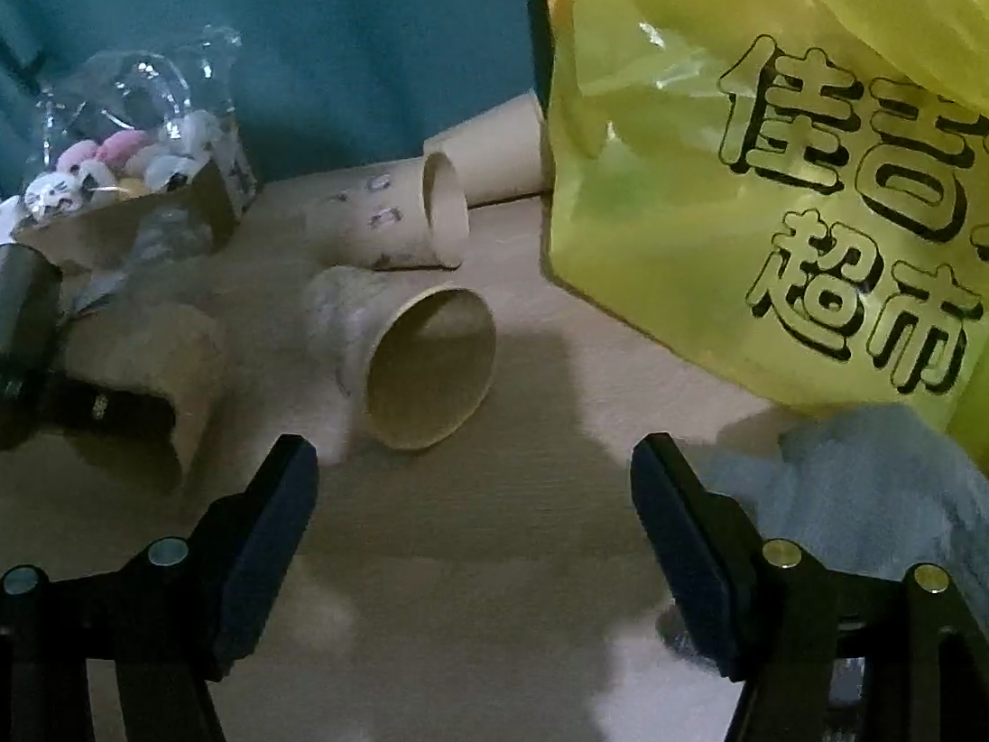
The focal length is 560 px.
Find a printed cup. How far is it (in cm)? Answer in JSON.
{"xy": [403, 218], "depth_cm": 30.5}
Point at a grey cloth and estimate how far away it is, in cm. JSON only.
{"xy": [880, 495], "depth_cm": 12.3}
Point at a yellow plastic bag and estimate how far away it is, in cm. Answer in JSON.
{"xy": [865, 149], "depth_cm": 17.6}
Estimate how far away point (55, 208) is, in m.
0.39
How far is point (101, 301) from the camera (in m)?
0.39
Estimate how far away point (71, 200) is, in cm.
39.2
